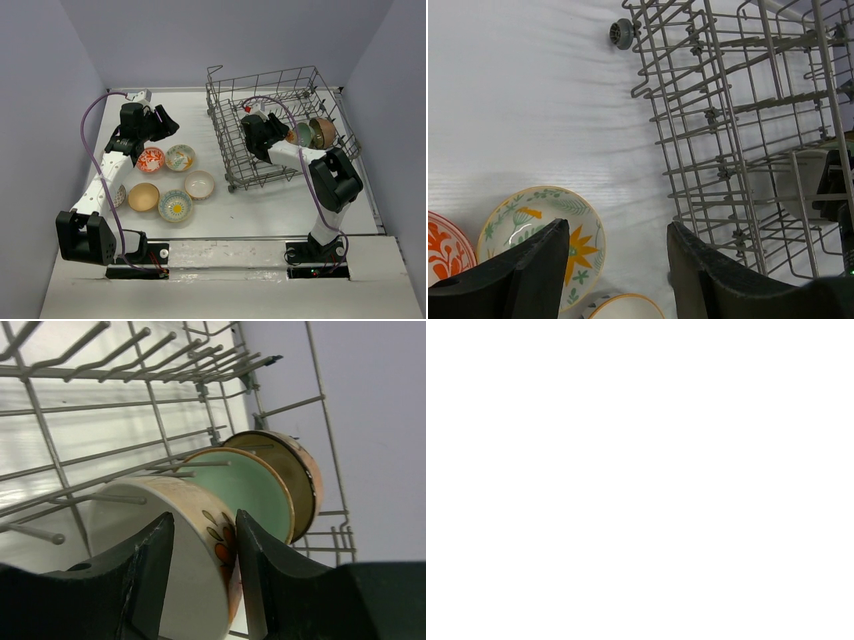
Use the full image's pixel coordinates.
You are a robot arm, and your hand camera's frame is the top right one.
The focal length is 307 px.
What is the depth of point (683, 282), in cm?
10.7
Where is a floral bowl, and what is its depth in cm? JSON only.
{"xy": [527, 215], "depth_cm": 31.5}
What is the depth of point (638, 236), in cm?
39.8
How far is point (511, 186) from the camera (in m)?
0.321
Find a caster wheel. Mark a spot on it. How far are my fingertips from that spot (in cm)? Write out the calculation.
Where the fingertips would meet: at (618, 224), depth ≈ 14.9 cm
Caster wheel: at (622, 33), depth ≈ 36.9 cm
Forward = object depth − fingertip depth = 36.9 − 14.9 = 22.0 cm
Right of the fingertips ≈ -0.5 cm
Down from the fingertips ≈ -20.9 cm
Distance = √(forward² + right² + down²) = √(22.0² + (-0.5)² + (-20.9)²) = 30.3 cm
